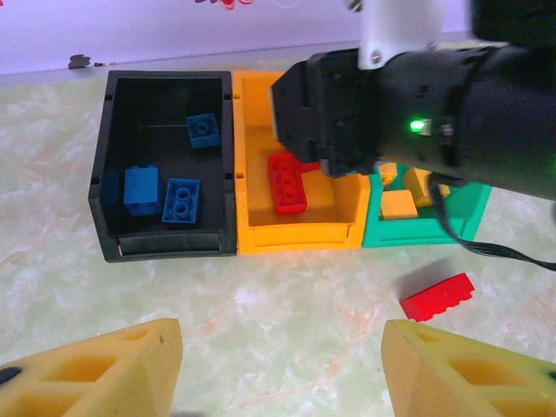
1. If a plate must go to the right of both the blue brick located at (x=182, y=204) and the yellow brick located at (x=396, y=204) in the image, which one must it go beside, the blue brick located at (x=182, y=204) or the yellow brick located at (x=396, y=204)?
the yellow brick
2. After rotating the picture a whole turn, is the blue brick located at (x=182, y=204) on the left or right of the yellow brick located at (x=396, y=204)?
left
